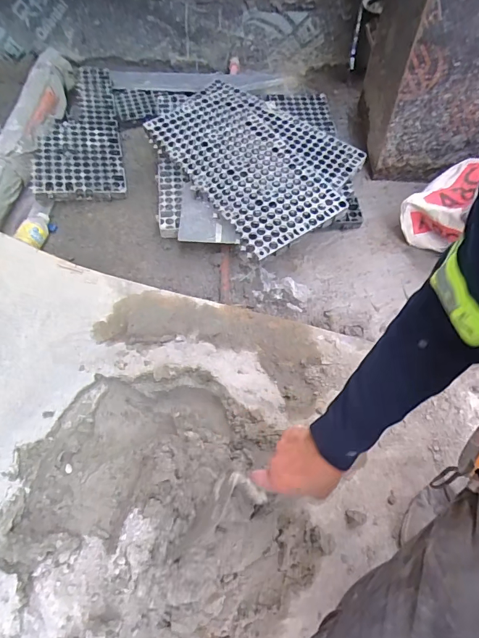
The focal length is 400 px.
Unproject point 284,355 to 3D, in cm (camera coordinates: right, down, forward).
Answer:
(9.1, 7.3, 79.3)

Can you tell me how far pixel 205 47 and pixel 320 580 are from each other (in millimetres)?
1509

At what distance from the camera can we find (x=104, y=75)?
4.179ft

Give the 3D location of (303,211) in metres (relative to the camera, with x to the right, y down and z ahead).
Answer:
(0.149, -0.250, 0.925)

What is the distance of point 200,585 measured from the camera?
54.2 cm

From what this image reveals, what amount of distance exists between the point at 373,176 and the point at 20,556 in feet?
3.766

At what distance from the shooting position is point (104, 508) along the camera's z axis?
0.650 m

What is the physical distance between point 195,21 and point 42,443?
1.309m

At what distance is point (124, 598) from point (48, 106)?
48.60 inches

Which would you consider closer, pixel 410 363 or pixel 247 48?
pixel 410 363

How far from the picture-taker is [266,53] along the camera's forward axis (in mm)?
1344

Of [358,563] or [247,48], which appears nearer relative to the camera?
[358,563]

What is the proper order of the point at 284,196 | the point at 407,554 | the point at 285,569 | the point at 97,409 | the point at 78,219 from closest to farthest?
the point at 407,554 → the point at 285,569 → the point at 97,409 → the point at 284,196 → the point at 78,219

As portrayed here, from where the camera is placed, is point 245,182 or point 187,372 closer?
point 187,372

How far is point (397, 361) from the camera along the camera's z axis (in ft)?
1.306

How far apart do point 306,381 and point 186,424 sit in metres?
0.243

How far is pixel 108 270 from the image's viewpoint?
95.3 centimetres

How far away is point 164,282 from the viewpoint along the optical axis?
93.6 cm

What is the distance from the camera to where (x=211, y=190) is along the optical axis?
947mm

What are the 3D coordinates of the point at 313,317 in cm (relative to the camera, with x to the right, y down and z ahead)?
(16.4, -0.3, 87.2)

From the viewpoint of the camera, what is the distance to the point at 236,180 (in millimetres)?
964

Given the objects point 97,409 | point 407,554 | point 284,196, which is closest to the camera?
point 407,554

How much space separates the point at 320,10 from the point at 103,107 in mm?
731
